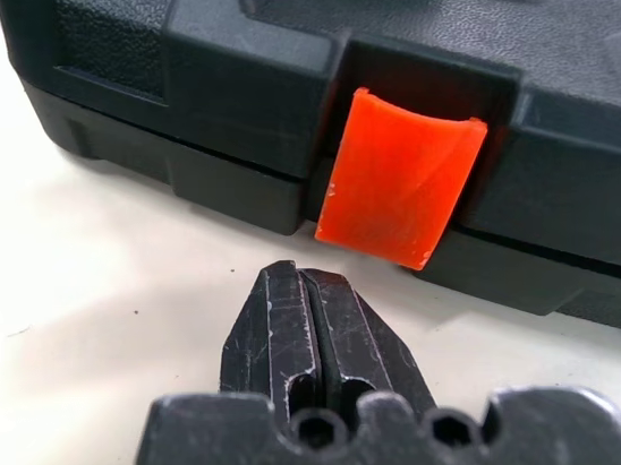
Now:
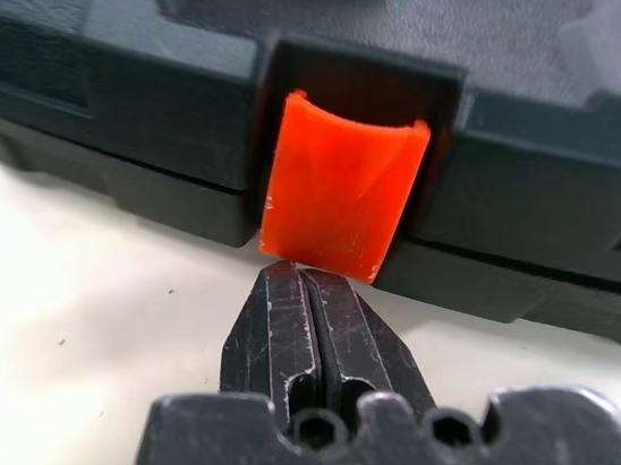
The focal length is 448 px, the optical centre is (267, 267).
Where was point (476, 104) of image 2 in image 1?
[533, 103]
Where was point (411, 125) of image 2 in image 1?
[470, 119]
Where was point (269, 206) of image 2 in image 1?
[330, 193]
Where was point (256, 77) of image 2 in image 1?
[329, 72]
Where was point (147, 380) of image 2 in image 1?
[206, 353]
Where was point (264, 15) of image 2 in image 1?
[335, 17]
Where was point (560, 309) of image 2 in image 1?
[596, 303]
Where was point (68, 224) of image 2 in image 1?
[127, 208]
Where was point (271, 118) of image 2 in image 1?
[337, 111]
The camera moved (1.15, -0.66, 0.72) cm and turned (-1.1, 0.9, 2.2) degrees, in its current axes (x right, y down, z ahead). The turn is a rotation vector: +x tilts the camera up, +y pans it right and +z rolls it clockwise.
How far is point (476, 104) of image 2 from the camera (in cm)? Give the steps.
In image 1: (533, 103)
Lens distortion: small
Corrected for the turn = (533, 103) rotated by (1.1, -0.9, -2.2) degrees = (519, 85)
Parallax in x = 519 - 476 = 43 px
Pixels from centre = 519 - 267 = 252 px
Depth = (focal length * move right - pixels from centre * move ahead) / parallax = (448 * 1.15 - 252 * 0.72) / 43 = (515.2 - 181.44) / 43 = 333.76 / 43 = 7.8 cm
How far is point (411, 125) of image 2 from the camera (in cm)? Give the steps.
In image 1: (470, 119)
Lens distortion: small
Corrected for the turn = (470, 119) rotated by (1.1, -0.9, -2.2) degrees = (457, 103)
Parallax in x = 457 - 411 = 46 px
Pixels from centre = 457 - 267 = 190 px
Depth = (focal length * move right - pixels from centre * move ahead) / parallax = (448 * 1.15 - 190 * 0.72) / 46 = (515.2 - 136.8) / 46 = 378.4 / 46 = 8.2 cm
